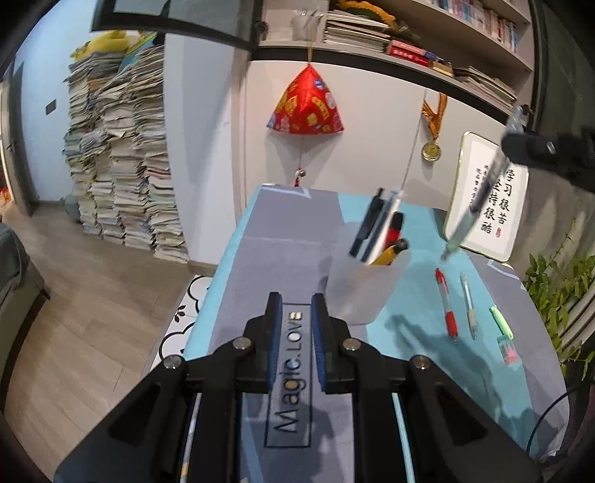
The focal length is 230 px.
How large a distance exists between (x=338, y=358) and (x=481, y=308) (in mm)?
336

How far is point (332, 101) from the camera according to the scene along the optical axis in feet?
1.61

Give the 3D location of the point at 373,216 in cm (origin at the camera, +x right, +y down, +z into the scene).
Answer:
(7.6, -2.7, 22.4)

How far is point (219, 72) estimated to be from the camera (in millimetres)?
458

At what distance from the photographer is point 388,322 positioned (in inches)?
9.71

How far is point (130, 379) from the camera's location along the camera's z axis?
0.52m

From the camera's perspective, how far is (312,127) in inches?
20.15

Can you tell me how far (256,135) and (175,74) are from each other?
0.33m

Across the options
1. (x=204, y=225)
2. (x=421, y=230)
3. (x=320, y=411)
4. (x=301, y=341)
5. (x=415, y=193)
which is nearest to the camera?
(x=320, y=411)

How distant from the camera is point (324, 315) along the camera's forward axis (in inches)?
3.83

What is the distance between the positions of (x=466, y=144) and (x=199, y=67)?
0.69 m

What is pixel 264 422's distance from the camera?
0.487 ft

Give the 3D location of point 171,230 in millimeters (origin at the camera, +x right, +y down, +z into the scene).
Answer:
(-565, -56, 903)

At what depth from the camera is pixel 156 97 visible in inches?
21.64

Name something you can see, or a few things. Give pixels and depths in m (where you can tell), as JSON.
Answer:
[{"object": "translucent pen cup", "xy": [366, 282], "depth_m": 0.197}, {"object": "green highlighter", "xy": [500, 320]}, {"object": "red pen", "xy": [447, 308], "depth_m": 0.260}, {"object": "beige pen", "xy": [468, 303], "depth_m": 0.268}, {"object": "tabletop", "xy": [438, 352], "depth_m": 0.212}]

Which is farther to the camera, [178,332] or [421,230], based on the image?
[178,332]

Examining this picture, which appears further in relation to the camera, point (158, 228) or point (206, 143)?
point (158, 228)

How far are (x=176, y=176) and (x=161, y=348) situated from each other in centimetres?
60.7
